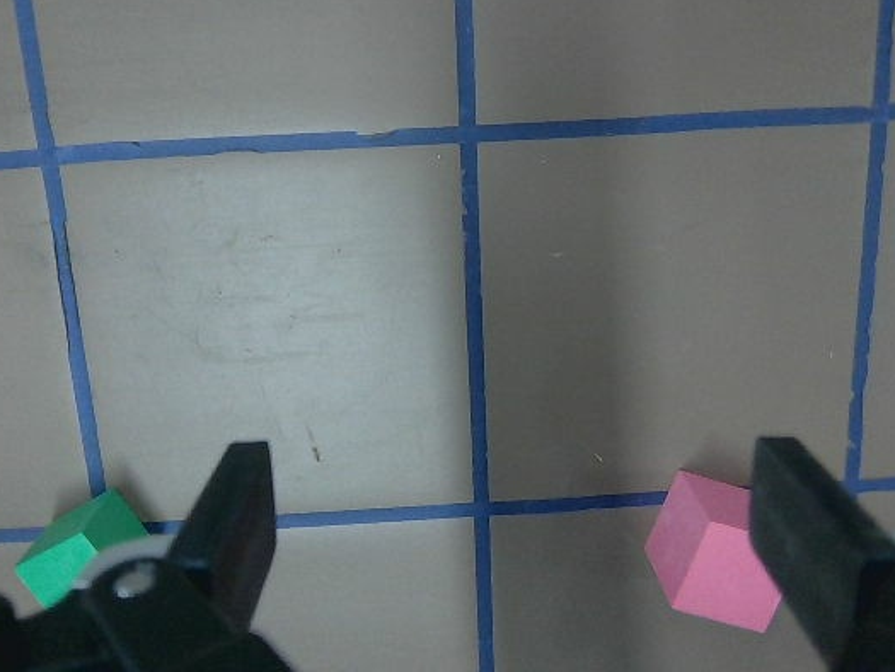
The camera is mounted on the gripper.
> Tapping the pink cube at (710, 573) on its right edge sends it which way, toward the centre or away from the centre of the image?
toward the centre
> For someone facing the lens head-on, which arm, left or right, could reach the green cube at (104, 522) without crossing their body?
right
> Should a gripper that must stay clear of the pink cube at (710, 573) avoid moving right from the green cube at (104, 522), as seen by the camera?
yes
